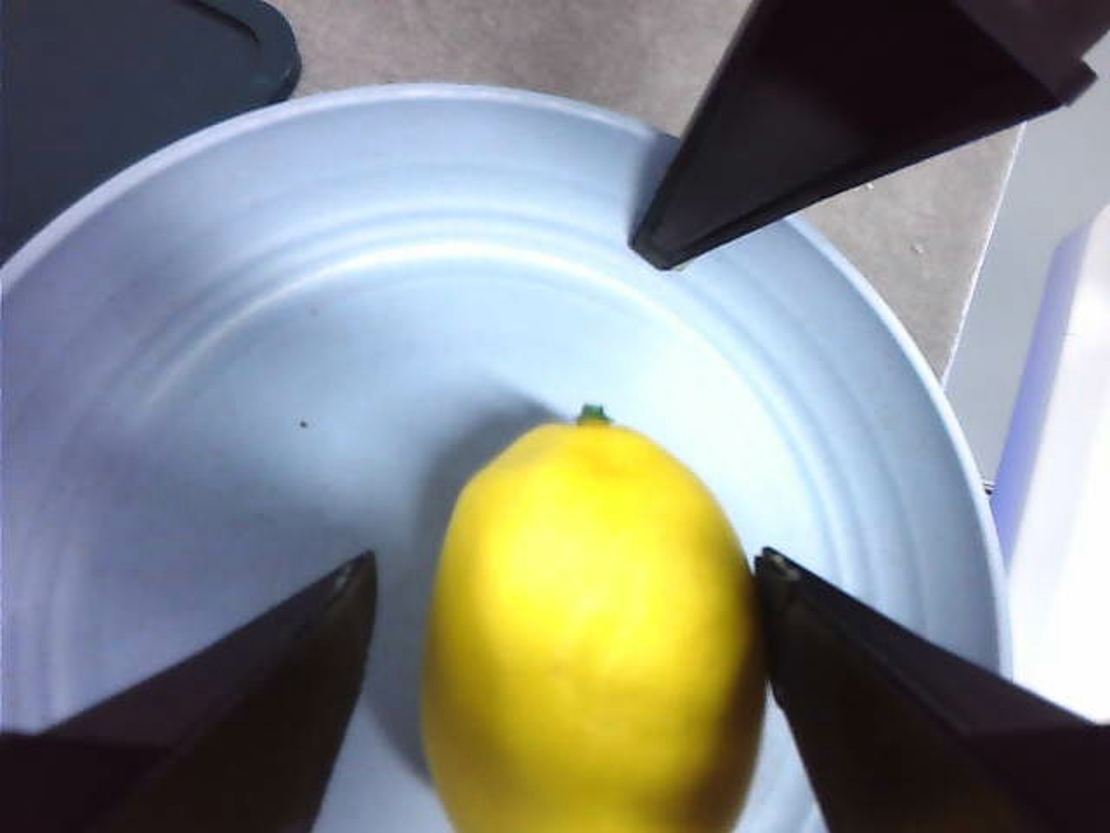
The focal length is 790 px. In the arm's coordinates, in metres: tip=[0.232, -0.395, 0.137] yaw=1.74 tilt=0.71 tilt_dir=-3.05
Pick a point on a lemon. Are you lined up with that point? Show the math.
Lemon: pixel (592, 703)
Going straight down, the gripper lands at: (574, 606)
Gap right in the picture ≈ 0.002 m
Gap up in the picture ≈ -0.013 m
Picture right, in the arm's axes = (cos(yaw), sin(yaw)) = (cos(1.74), sin(1.74)) = (-0.168, 0.986)
Picture up, in the arm's axes = (-sin(yaw), cos(yaw)) = (-0.986, -0.168)
Move = gap right × picture right + gap up × picture up = 0.002 × (-0.168, 0.986) + (-0.013) × (-0.986, -0.168) = (0.012, 0.004) m
Target = tip + move = (0.232, -0.395) + (0.012, 0.004) = (0.244, -0.391) m
Distance to move = √(0.012² + 0.004²) = 0.013 m
Lined up (within 0.02 m)? 0.013 < 0.02, so yes
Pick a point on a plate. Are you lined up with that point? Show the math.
Plate: pixel (233, 264)
Going straight down, the gripper lands at: (574, 606)
Gap right in the picture ≈ -0.076 m
Gap up in the picture ≈ 0.082 m
Picture right, in the arm's axes = (cos(yaw), sin(yaw)) = (cos(1.74), sin(1.74)) = (-0.168, 0.986)
Picture up, in the arm's axes = (-sin(yaw), cos(yaw)) = (-0.986, -0.168)
Move = gap right × picture right + gap up × picture up = -0.076 × (-0.168, 0.986) + 0.082 × (-0.986, -0.168) = (-0.068, -0.089) m
Target = tip + move = (0.232, -0.395) + (-0.068, -0.089) = (0.164, -0.484) m
Distance to move = √((-0.068)² + (-0.089)²) = 0.112 m
Lined up (within 0.02 m)? 0.112 ≥ 0.02, so no
